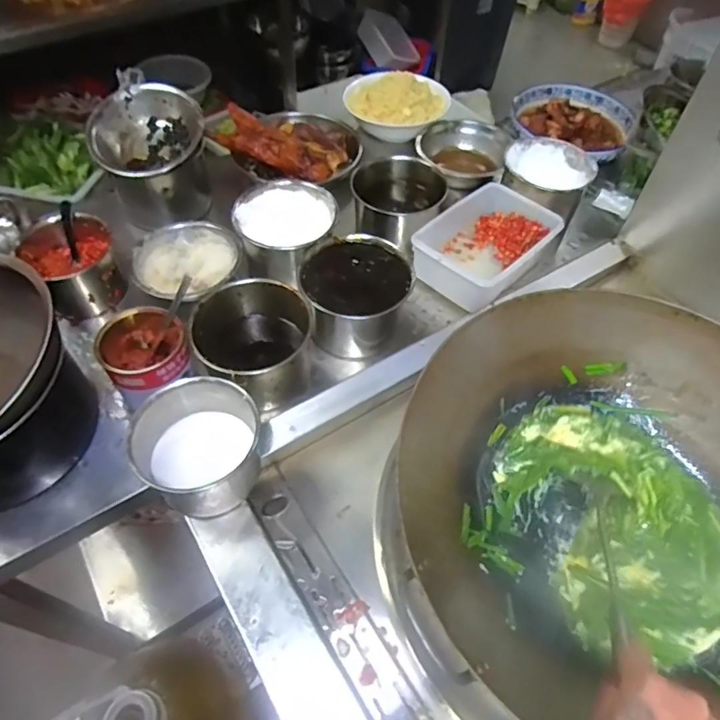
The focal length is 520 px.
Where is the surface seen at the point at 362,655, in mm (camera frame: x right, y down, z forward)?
(3, 322, 564)

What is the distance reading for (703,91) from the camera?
0.678m

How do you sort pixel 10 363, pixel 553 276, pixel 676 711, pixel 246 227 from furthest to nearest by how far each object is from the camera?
1. pixel 553 276
2. pixel 246 227
3. pixel 10 363
4. pixel 676 711

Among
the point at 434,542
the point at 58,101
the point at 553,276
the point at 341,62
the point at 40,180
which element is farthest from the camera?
the point at 341,62

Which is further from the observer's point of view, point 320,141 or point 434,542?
point 320,141

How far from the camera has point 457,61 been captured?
212.4 centimetres

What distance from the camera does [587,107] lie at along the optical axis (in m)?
1.033

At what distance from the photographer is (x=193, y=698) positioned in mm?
982

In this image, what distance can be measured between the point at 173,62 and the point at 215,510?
5.323 ft

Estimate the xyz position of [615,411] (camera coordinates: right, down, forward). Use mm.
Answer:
(330, 67, 670)

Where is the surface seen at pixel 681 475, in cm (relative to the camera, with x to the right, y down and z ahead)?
(38.7, 13.9, 62.3)

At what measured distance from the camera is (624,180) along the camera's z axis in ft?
3.040

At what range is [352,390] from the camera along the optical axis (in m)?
0.702

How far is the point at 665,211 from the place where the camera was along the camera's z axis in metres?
0.829

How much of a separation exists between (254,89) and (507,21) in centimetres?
106.2

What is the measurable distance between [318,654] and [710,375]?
55.8 cm

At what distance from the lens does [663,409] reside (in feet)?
2.158

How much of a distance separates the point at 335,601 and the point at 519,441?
288 millimetres

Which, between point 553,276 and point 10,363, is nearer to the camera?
point 10,363

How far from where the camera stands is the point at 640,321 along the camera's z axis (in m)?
0.644

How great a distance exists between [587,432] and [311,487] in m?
0.351

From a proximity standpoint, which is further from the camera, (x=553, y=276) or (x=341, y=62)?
(x=341, y=62)

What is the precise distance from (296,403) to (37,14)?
49.59 inches
